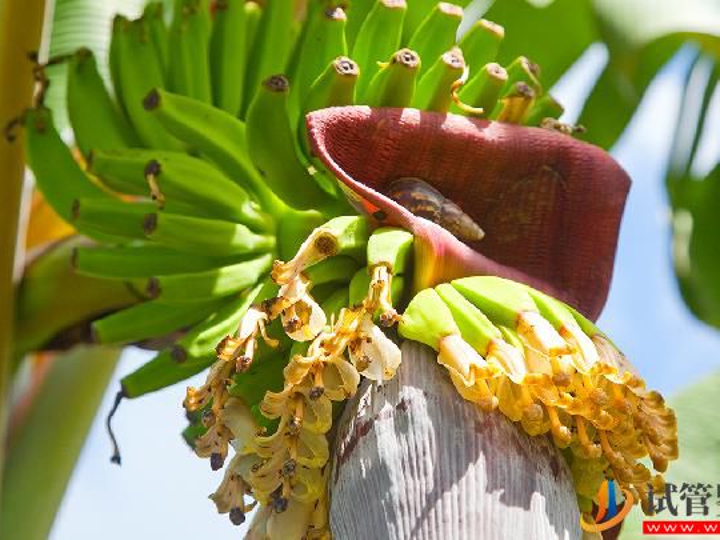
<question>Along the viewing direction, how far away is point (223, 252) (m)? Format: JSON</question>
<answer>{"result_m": 1.004}</answer>
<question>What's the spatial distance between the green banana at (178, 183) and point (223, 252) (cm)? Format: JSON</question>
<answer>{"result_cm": 4.2}</answer>
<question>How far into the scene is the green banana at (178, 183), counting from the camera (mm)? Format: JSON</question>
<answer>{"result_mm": 1000}</answer>
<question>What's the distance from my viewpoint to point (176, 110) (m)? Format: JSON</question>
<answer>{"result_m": 1.021}</answer>
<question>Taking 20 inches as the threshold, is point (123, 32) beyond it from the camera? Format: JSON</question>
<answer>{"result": true}</answer>
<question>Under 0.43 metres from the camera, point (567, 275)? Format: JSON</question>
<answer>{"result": false}</answer>
